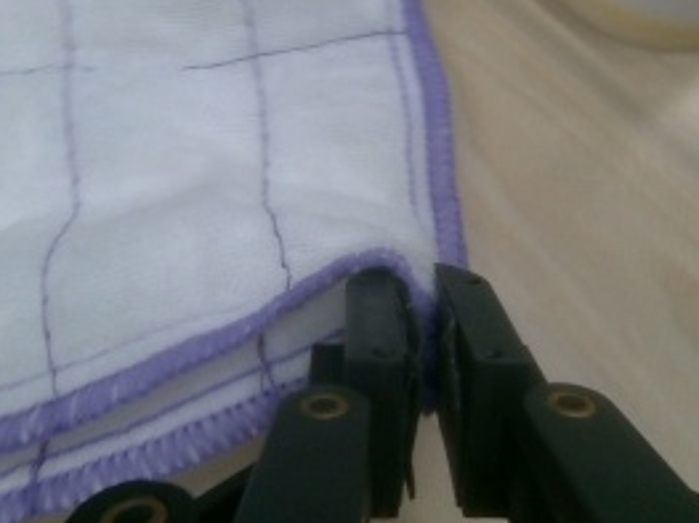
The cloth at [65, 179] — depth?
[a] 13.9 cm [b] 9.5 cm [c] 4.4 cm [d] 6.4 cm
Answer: [a]
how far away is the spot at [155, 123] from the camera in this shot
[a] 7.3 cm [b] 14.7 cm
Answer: [b]
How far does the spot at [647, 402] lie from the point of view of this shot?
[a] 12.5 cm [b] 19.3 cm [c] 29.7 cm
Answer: [a]
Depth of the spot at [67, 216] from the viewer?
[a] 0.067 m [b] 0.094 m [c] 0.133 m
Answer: [c]
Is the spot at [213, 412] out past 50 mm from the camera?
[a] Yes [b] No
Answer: [a]
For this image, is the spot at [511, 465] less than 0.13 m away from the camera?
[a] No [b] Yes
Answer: [b]
